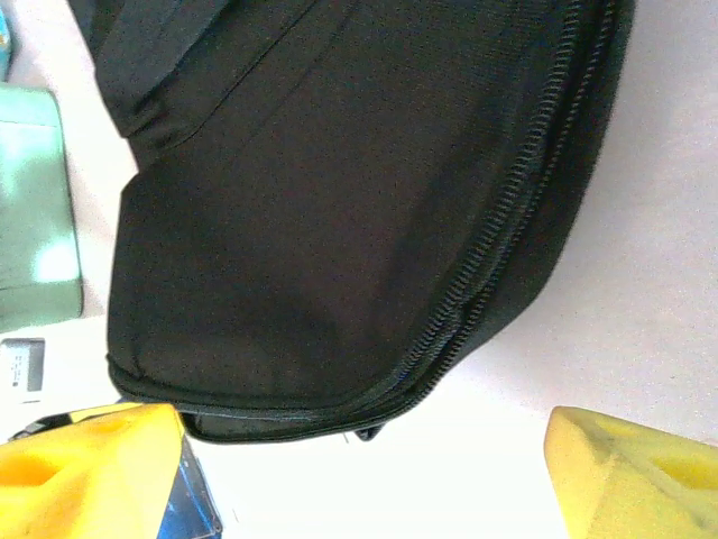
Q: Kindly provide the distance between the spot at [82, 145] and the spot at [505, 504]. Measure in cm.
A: Around 46.3 centimeters.
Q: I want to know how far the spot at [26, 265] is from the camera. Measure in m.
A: Around 0.427 meters.
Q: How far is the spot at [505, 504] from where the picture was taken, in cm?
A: Around 19.6 centimeters.
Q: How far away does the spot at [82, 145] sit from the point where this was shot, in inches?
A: Around 16.7 inches.
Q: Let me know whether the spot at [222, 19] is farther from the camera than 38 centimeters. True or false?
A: False.
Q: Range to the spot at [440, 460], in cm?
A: Around 21.4 centimeters.
